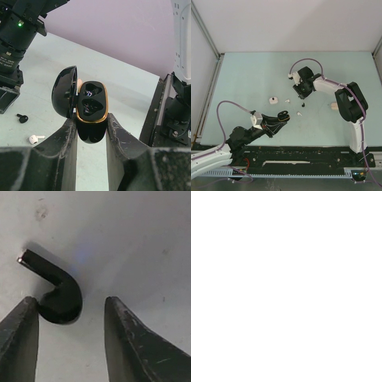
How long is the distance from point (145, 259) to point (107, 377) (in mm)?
56

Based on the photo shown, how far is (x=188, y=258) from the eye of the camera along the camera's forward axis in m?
0.15

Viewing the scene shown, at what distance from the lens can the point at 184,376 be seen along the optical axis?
0.08 meters

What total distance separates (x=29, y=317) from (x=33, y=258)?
2.9 cm

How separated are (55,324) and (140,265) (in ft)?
0.13

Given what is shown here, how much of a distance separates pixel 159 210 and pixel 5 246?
0.185 feet

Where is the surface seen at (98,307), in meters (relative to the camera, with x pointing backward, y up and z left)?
(-0.154, -0.008, -0.001)

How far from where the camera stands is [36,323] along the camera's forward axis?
0.13 meters

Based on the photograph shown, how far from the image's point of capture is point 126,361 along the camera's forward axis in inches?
3.56

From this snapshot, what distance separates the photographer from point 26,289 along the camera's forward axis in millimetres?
149

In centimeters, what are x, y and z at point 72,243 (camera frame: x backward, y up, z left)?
(-14.1, 1.6, 0.9)

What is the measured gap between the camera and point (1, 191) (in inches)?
5.16

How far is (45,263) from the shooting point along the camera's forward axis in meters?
0.14

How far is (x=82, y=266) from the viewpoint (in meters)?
0.15

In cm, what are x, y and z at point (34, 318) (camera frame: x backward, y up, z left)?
(-12.9, -1.0, 2.0)

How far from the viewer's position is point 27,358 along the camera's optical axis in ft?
0.37

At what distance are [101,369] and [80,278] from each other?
0.04 metres
